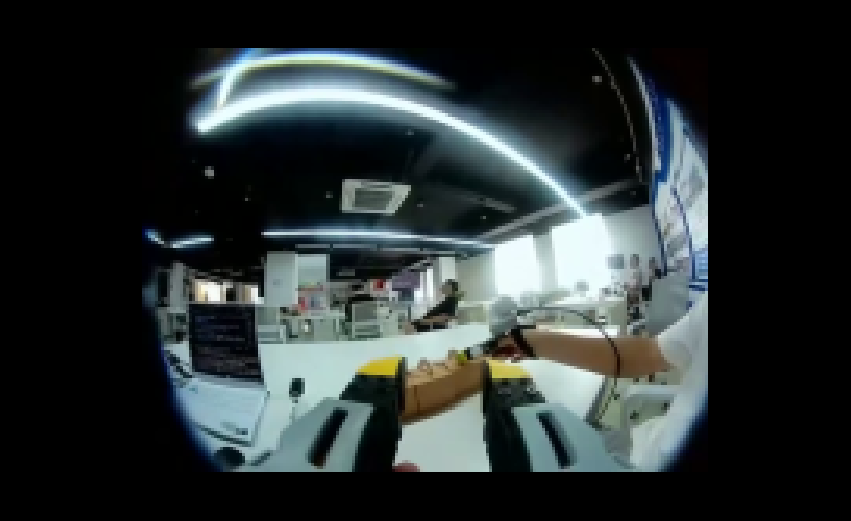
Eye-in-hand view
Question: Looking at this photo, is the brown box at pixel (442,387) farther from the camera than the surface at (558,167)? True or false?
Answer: false

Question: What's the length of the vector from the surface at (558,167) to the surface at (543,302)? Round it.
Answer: 3.2 metres

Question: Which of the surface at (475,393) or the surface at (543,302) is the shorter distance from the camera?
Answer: the surface at (475,393)

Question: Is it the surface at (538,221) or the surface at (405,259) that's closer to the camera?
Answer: the surface at (538,221)

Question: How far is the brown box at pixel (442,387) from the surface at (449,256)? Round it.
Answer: 6.2 metres

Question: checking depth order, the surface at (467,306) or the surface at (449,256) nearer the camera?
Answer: the surface at (467,306)

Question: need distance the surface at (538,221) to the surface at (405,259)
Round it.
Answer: 4.0 metres

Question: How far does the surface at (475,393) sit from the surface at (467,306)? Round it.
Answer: 4.1 metres

